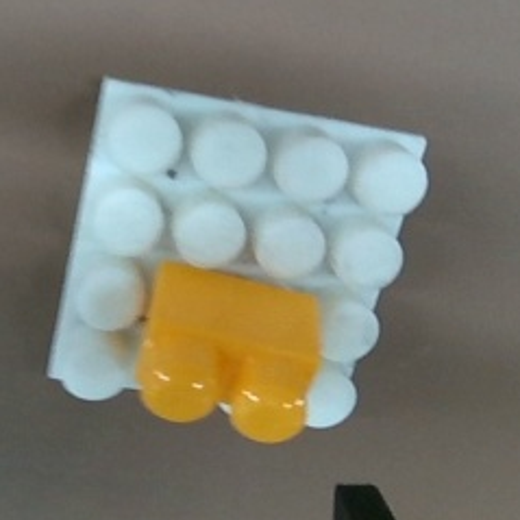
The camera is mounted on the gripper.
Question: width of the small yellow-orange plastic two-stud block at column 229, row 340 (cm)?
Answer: 6 cm

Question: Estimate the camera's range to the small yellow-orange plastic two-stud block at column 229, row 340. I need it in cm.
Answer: 30 cm

